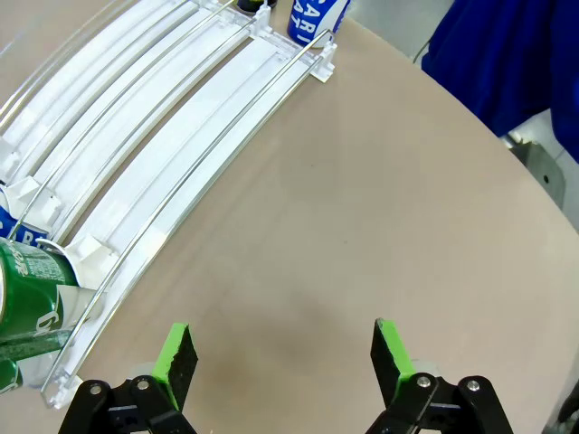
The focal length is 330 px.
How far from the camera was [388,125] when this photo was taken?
0.301 metres

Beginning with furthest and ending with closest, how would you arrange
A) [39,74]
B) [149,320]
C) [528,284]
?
1. [528,284]
2. [39,74]
3. [149,320]

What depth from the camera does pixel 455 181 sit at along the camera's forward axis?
303mm

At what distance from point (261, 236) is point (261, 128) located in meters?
0.095

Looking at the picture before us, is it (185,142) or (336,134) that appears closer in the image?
(185,142)

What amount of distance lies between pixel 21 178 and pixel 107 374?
19.0 centimetres

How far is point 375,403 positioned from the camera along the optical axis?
0.812ft

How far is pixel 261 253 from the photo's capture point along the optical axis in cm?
25.8

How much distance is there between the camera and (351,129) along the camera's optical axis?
293 millimetres

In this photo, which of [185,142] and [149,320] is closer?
[149,320]

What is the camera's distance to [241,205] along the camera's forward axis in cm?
26.2

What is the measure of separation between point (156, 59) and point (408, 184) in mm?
268

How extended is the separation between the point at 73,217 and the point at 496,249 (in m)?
0.400

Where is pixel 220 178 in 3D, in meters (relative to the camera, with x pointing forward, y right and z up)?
(0.264, -0.057, 0.038)

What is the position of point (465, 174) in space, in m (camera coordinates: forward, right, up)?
(0.307, 0.182, 0.052)

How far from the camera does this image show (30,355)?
13.2 cm

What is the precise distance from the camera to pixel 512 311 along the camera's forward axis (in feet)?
0.944

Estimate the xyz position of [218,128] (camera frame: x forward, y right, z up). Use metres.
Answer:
(0.266, -0.061, 0.081)

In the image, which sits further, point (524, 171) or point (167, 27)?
point (524, 171)

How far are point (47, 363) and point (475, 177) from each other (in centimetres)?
42.3

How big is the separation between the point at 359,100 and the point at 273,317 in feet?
0.709

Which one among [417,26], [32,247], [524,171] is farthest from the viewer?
[417,26]

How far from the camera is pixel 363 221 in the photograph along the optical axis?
27.7 cm
